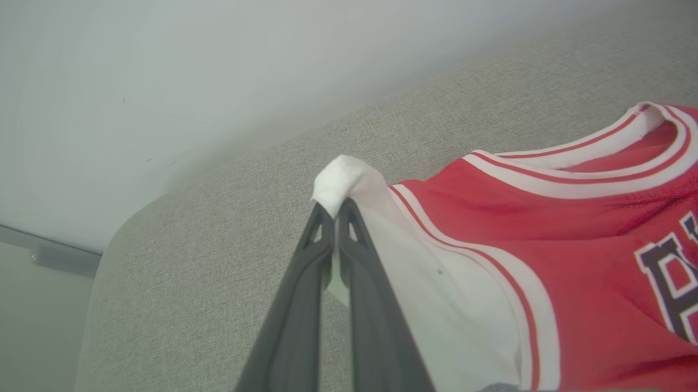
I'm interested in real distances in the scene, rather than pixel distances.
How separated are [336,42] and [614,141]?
1.134 ft

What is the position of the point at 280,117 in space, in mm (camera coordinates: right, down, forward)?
(-125, -142, 484)

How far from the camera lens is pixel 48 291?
49.4 cm

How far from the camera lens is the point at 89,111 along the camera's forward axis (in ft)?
1.322

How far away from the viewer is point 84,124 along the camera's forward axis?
42.1cm

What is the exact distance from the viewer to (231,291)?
23.1 cm

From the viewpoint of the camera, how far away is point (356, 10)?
35.6cm

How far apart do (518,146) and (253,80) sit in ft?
1.233

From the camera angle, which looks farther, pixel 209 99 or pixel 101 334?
pixel 209 99

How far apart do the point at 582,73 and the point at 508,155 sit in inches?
5.49

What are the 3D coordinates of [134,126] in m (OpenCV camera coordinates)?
(-0.369, -0.119, 0.445)

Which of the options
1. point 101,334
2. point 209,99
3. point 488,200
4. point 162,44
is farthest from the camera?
point 209,99

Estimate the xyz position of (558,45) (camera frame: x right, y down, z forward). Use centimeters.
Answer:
(23.9, -17.1, 29.4)

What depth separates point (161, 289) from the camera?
0.835 feet

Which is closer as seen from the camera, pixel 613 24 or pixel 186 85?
pixel 613 24

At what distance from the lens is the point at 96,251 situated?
0.615 meters

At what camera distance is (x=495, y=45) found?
0.437m

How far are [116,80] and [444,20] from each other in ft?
1.613

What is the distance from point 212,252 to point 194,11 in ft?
0.987

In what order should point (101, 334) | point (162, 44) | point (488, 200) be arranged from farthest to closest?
point (162, 44), point (101, 334), point (488, 200)

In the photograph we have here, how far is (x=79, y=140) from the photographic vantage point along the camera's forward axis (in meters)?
0.443

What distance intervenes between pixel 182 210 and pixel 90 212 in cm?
53.6
